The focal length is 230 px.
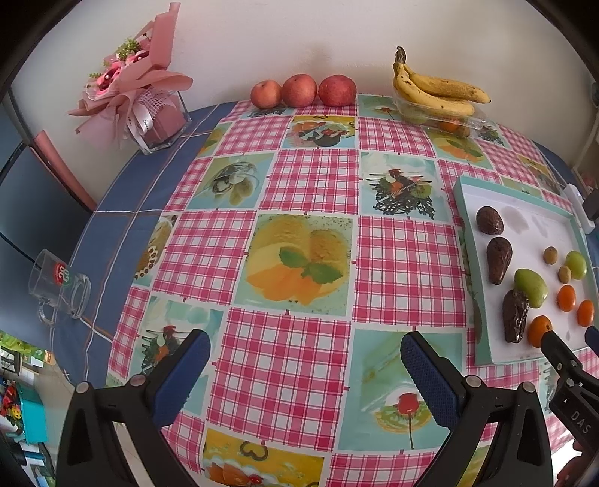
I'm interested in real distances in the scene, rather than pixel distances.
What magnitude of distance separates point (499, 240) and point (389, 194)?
14.6 centimetres

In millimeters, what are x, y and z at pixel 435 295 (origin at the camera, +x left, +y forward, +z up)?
(-131, 199, -32)

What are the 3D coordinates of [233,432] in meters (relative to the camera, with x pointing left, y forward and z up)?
(0.064, 0.161, -0.154)

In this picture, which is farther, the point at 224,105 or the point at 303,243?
the point at 224,105

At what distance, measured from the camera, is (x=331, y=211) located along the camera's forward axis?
260 mm

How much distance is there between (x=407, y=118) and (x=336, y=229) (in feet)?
0.918

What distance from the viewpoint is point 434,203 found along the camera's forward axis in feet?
0.814

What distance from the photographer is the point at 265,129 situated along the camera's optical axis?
355mm

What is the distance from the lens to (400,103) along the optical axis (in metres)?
0.302

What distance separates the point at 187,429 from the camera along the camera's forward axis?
0.534 feet

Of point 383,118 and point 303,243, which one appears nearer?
point 303,243

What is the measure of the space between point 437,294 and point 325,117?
34.6 centimetres

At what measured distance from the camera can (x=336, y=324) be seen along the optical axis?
201 millimetres

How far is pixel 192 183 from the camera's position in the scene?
322 millimetres

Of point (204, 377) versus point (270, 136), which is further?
point (270, 136)

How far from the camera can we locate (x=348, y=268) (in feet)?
0.738
